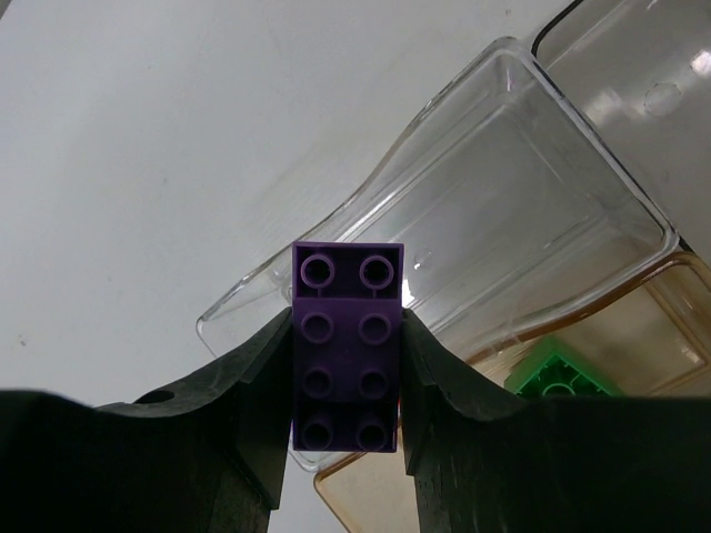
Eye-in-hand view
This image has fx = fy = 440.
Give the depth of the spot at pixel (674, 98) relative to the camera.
6.7 in.

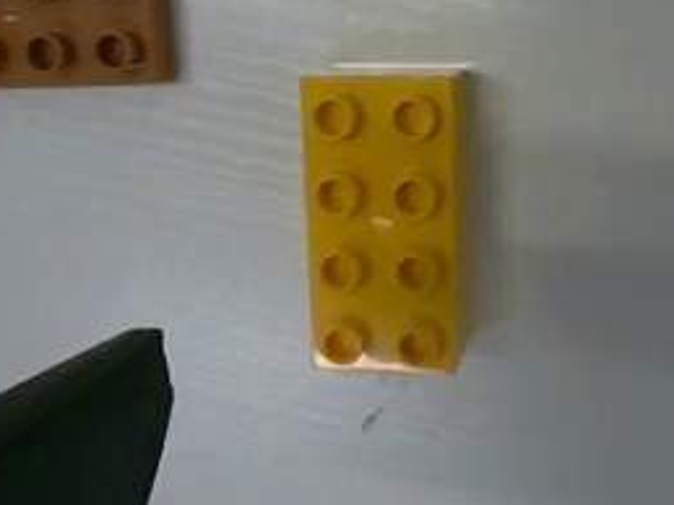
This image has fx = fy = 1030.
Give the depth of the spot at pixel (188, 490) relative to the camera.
10.4 in.

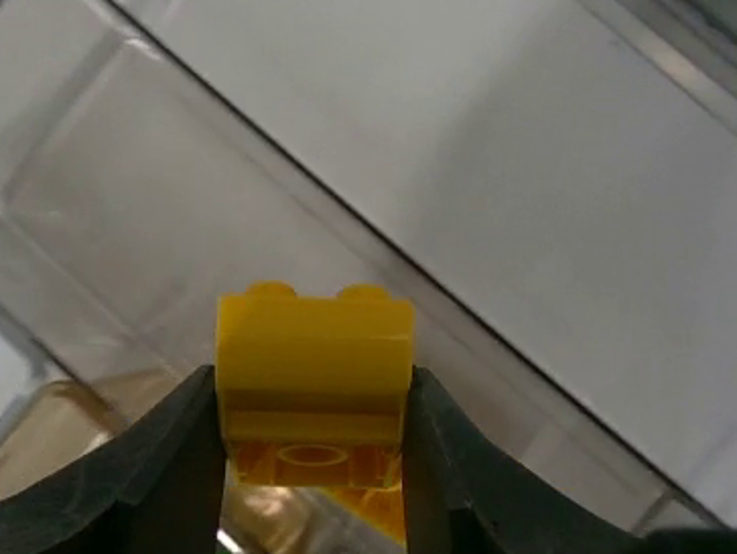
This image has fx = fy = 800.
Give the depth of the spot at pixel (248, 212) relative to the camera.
9.8 in.

